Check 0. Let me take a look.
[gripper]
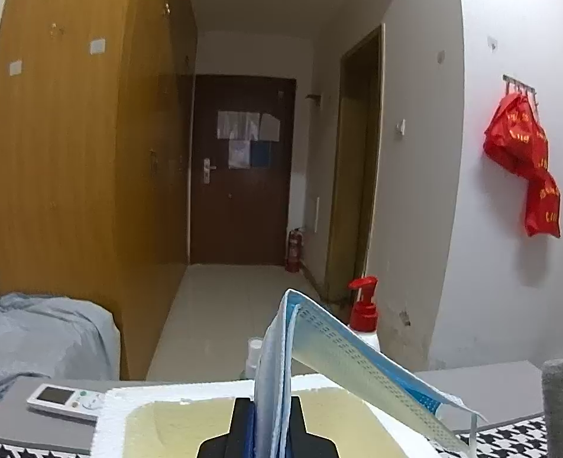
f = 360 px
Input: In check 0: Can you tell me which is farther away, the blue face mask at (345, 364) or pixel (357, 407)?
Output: Pixel (357, 407) is further away.
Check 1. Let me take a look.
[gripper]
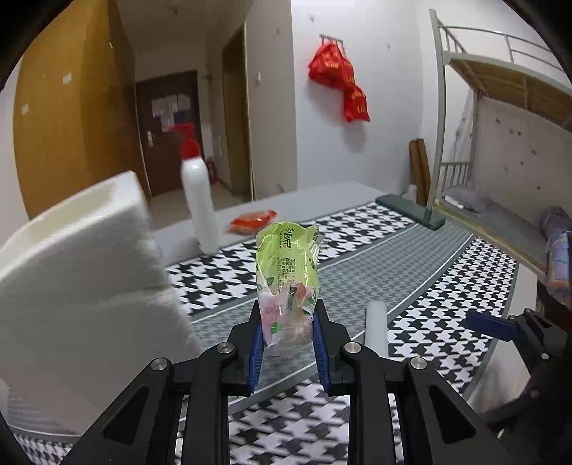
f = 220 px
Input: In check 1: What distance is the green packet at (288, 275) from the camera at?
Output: Maybe 0.112 m.
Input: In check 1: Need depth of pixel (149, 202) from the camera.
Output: Maybe 2.888 m.
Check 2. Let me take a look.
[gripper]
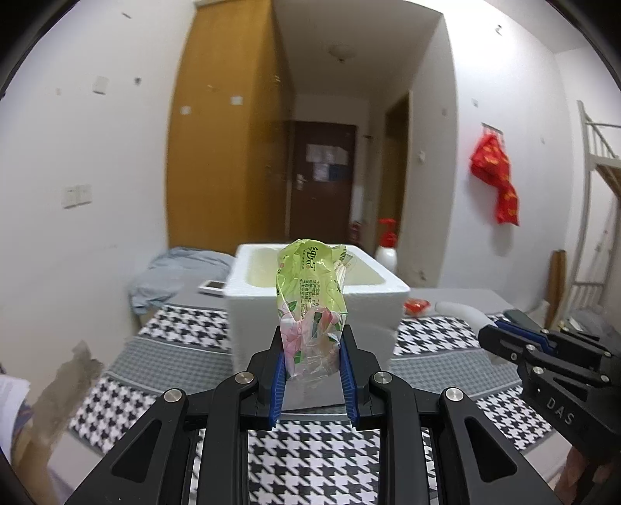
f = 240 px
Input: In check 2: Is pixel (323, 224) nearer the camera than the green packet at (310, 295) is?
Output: No
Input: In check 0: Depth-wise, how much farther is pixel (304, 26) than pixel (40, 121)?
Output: Something like 2.191 m.
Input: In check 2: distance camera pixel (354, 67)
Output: I'd say 2.088 m.
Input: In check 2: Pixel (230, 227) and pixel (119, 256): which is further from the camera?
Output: Pixel (230, 227) is more distant.
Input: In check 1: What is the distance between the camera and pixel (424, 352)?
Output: 0.168 m, roughly.
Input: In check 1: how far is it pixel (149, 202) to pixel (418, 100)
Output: Best guess: 3.800 m.
